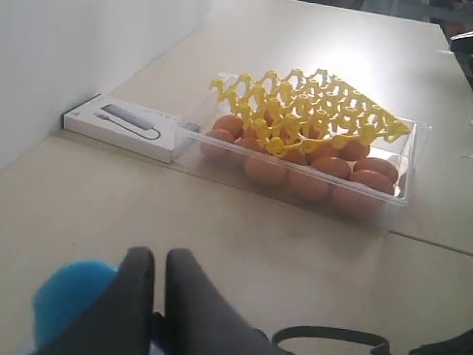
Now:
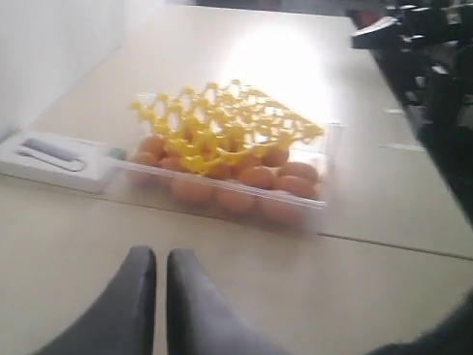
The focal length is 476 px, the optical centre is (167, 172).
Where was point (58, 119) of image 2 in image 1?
[136, 90]
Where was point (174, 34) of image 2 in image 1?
[254, 22]
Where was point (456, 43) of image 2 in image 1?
out of view
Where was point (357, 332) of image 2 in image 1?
[424, 330]
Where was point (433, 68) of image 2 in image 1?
out of view
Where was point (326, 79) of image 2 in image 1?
[409, 82]
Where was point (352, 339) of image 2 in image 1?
[419, 337]
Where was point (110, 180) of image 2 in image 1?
[183, 152]
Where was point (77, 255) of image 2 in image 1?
[148, 216]
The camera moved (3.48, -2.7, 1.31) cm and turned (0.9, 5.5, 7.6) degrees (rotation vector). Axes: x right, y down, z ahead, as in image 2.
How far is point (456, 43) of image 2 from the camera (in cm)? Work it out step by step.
Same point in image 1: out of view, so can't triangulate
Estimated depth ≈ 80.2 cm
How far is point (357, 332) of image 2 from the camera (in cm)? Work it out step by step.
Same point in image 1: (424, 330)
Lens distortion: small
Without the rotation = (424, 330) rotated by (-0.9, -5.5, -7.6) degrees = (387, 300)
Parallax in y = 300 − 332 = -32 px
Pixels from centre = 300 − 172 = 128 px
Depth = (focal length × move down − pixels from centre × move ahead) ÷ parallax = (476 × (-2.7) − 128 × 1.31) ÷ (-32) = (-1285.2 − 167.68) ÷ (-32) = -1452.88 ÷ (-32) = 45.4 cm
